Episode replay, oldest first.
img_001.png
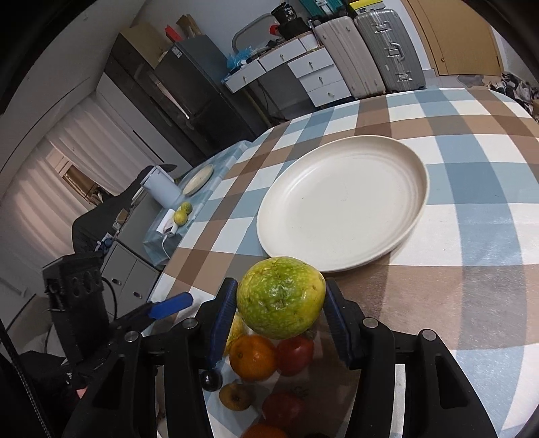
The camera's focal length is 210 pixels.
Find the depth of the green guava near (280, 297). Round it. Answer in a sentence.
The camera is 9 centimeters from the green guava near (280, 297).
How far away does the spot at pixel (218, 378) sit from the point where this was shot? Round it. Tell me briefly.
Estimated at 16 centimeters.
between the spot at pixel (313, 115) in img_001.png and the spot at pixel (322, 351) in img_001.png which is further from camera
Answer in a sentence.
The spot at pixel (313, 115) in img_001.png is more distant.
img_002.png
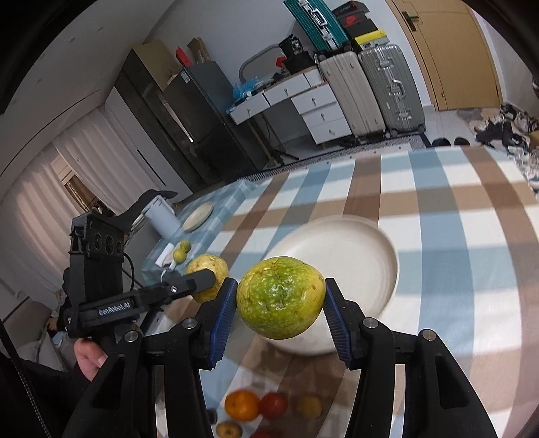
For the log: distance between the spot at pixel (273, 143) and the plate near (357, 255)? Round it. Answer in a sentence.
I'd say 221 centimeters.
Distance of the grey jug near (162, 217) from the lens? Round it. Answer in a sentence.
I'd say 102 centimeters.
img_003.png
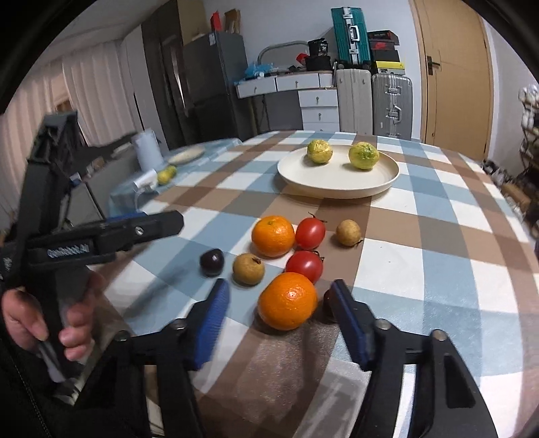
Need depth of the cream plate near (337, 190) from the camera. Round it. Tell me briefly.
About 24 centimeters from the camera.
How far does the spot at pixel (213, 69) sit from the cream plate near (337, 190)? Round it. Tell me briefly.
Around 223 centimeters, point to point.
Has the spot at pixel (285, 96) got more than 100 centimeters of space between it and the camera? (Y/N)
Y
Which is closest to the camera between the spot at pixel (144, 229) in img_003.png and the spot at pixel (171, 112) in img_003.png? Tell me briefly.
Looks like the spot at pixel (144, 229) in img_003.png.
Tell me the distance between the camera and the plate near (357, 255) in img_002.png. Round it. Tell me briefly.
Maybe 26 centimeters.
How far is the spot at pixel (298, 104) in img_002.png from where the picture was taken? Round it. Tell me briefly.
Close to 146 centimeters.
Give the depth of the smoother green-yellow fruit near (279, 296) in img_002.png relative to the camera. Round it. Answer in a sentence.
Its depth is about 9 centimeters.
